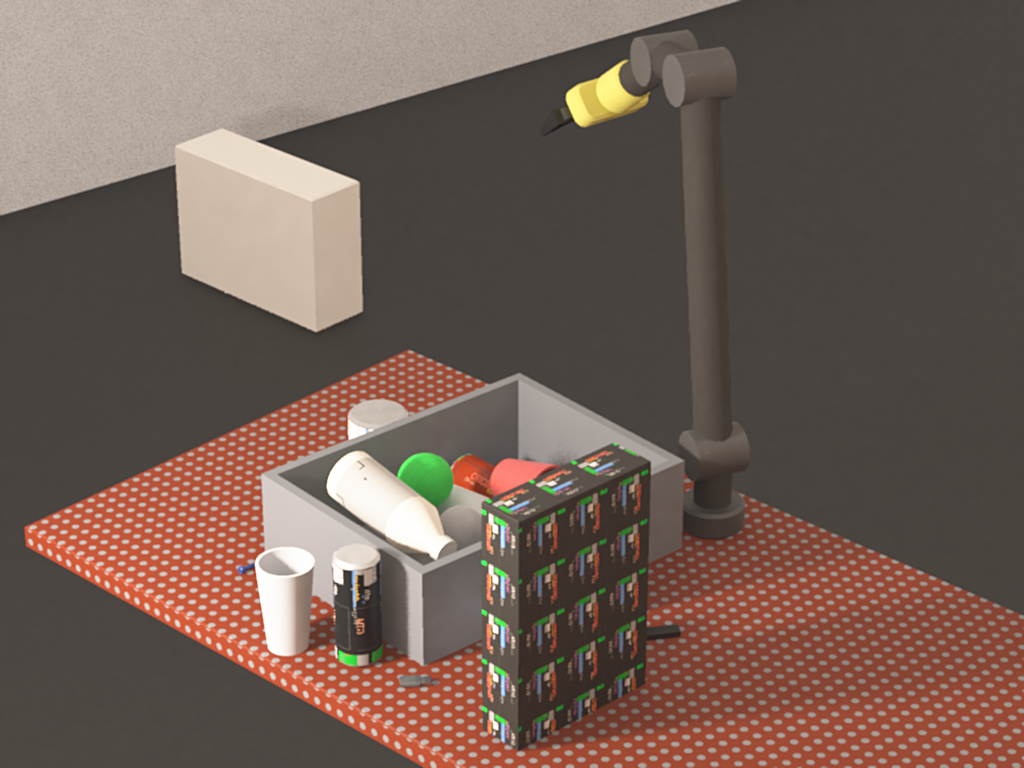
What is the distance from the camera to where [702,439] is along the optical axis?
11.128ft

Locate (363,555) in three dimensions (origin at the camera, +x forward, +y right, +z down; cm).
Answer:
(314.2, -16.4, 19.0)

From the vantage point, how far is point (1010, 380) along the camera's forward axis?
552.0 cm

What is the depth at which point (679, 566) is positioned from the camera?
338.1 centimetres

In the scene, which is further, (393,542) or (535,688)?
(393,542)

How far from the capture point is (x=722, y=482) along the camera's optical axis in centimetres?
341.7

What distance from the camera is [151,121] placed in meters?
6.388

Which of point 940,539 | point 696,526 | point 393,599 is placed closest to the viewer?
point 393,599

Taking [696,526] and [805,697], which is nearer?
[805,697]

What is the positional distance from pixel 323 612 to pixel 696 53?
77.5 cm

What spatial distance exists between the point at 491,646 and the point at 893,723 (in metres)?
0.452

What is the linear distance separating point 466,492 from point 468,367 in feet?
7.177

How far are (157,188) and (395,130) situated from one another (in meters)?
0.623

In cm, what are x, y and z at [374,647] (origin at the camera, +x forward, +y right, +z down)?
(317.8, -15.4, 29.5)

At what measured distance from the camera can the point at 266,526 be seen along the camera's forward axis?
3364 millimetres

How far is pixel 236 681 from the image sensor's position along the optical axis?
457.7cm

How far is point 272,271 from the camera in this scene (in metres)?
5.732

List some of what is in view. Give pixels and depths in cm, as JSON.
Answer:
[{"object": "can", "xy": [357, 605], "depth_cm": 314.4}, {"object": "ball", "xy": [462, 525], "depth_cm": 324.9}]
